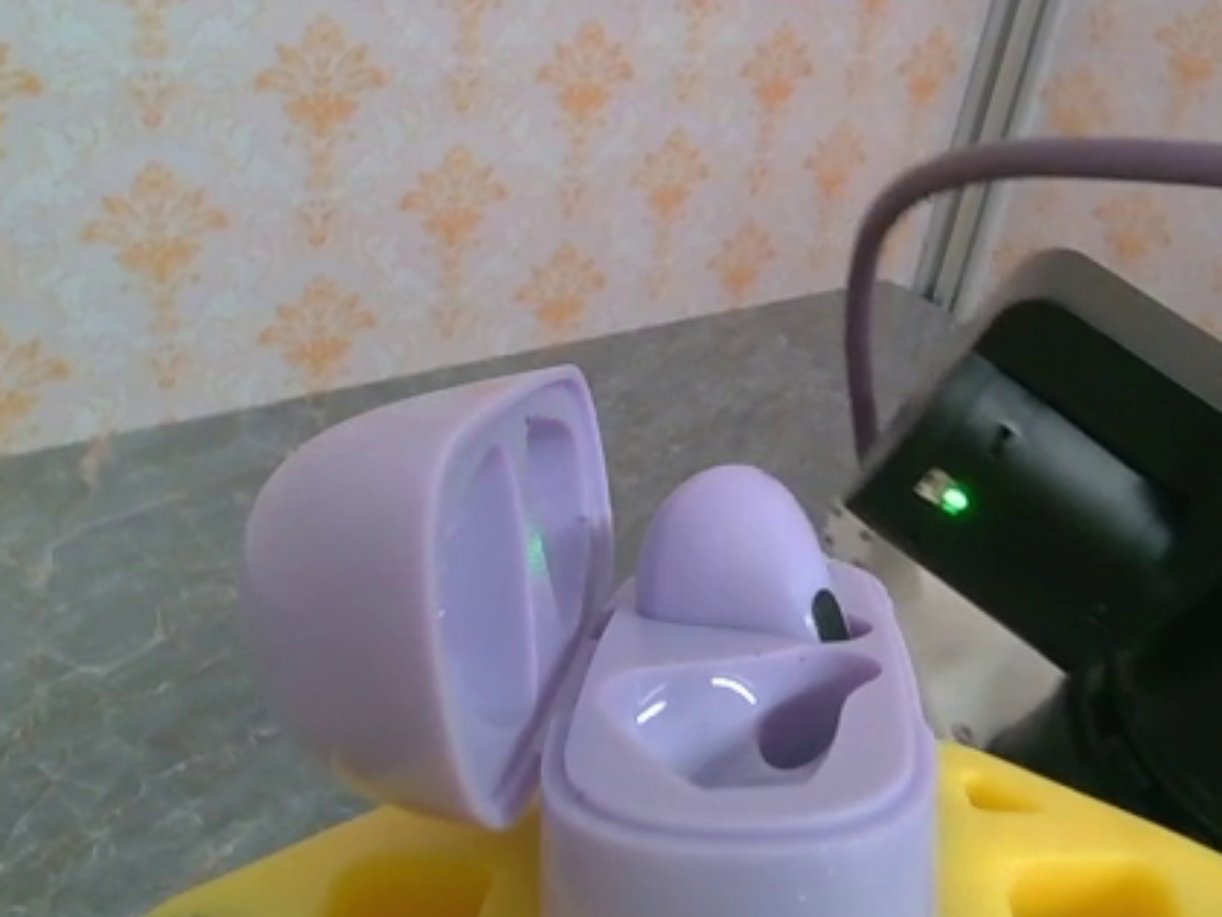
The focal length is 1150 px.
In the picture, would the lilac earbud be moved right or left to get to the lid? left
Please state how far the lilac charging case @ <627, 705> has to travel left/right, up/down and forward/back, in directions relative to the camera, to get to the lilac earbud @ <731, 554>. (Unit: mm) right 6 millimeters, then up 7 millimeters, then forward 12 millimeters
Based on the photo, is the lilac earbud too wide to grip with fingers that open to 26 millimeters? no
